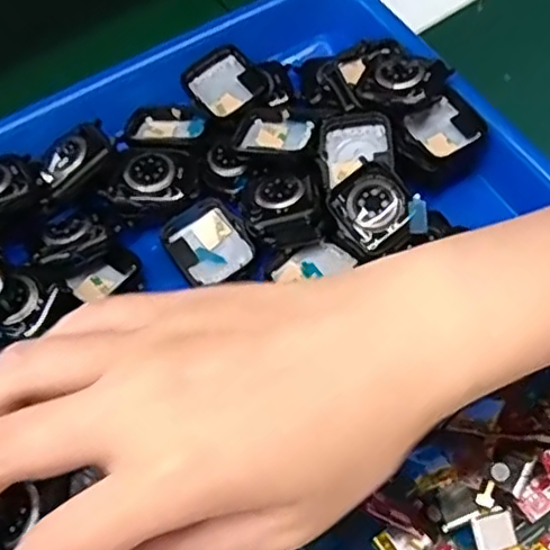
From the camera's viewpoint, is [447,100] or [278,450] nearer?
[278,450]

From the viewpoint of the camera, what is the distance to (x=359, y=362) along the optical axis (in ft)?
0.638

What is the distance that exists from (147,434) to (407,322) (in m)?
0.079

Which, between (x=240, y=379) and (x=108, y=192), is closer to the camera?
(x=240, y=379)

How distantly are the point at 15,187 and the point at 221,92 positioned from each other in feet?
0.385

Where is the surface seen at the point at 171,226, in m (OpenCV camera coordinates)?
(-0.049, -0.022, 0.351)

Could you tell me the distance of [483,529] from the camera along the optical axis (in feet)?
0.888

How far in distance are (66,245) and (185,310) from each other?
0.146 metres

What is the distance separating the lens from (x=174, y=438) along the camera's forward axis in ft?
0.592

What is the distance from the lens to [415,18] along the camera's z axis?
1.947 ft

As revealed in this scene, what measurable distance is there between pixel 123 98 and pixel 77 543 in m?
0.264

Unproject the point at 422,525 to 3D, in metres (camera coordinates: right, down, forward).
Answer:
(0.063, 0.107, 0.284)

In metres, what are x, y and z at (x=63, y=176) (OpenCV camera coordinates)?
(-0.103, -0.047, 0.361)

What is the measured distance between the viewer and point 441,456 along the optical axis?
0.289 m

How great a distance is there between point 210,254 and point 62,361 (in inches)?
6.04

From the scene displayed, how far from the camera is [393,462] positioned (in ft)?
0.653

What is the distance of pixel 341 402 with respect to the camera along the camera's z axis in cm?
19.3

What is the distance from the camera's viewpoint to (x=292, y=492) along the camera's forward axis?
0.190 m

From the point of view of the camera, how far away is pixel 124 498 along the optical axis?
180mm

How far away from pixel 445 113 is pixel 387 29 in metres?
0.068
